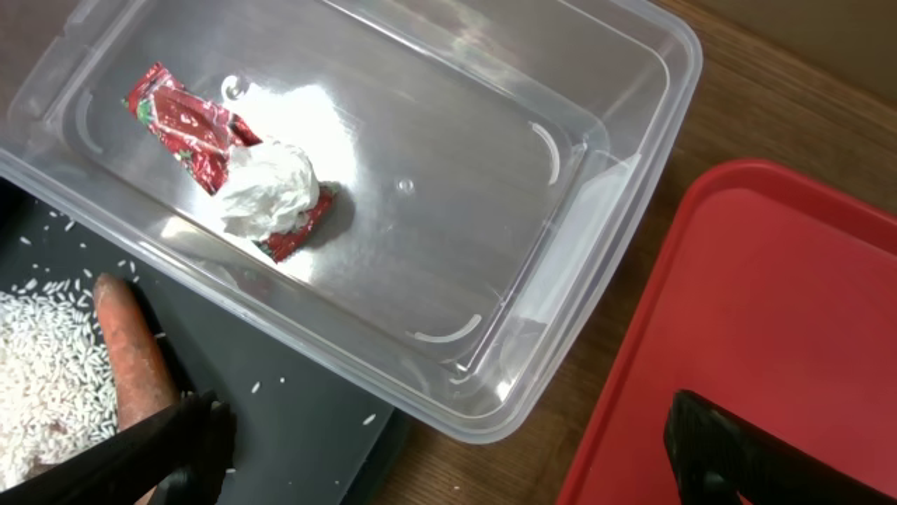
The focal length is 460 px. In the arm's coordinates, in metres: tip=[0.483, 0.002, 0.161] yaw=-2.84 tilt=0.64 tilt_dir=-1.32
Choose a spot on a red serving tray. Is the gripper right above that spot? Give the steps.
Red serving tray: pixel (764, 327)
Where the gripper would land: (434, 365)
Offset right in the picture ≈ 0.197 m
Offset up in the picture ≈ 0.023 m
Picture right, in the arm's axes = (cos(yaw), sin(yaw)) = (cos(-2.84), sin(-2.84)) = (-0.955, -0.297)
Picture up, in the arm's axes = (-sin(yaw), cos(yaw)) = (0.297, -0.955)
Move = offset right * picture right + offset up * picture up = 0.197 * (-0.955, -0.297) + 0.023 * (0.297, -0.955) = (-0.181, -0.080) m
New position = tip + move = (0.483, 0.002) + (-0.181, -0.080) = (0.302, -0.078) m
Length of the move = sqrt((-0.181)^2 + (-0.080)^2) = 0.198 m
Lined up (within 0.02 m)? 0.198 >= 0.02, so no
